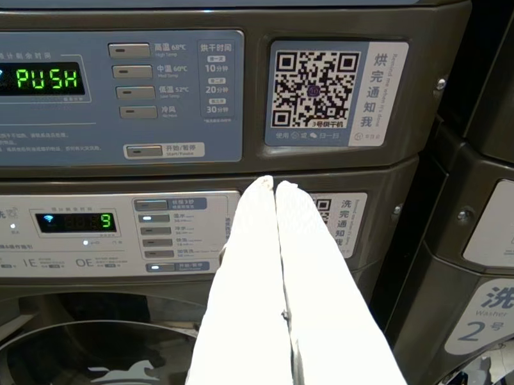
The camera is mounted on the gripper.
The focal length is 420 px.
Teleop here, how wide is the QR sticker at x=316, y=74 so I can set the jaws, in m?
0.062m
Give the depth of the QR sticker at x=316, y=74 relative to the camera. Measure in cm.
31.2cm
